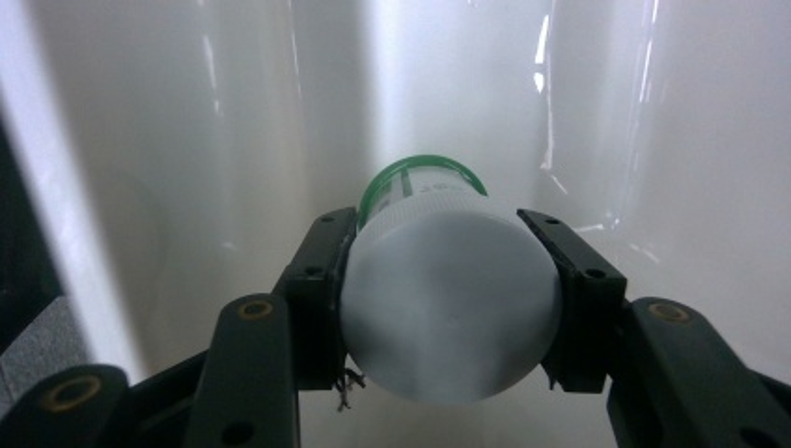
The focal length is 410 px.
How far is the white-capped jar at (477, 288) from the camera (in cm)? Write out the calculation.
Physical span ≈ 4.1 cm
Edge pixels: (347, 260), (562, 307)
Span in the image = √((562 − 347)² + (307 − 260)²) = 220 px
Depth = focal length × physical span ÷ span in the image = 410 × 4.1 ÷ 220 = 7.6 cm
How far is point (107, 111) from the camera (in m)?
0.171
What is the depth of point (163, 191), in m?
0.184
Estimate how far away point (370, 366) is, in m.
0.078
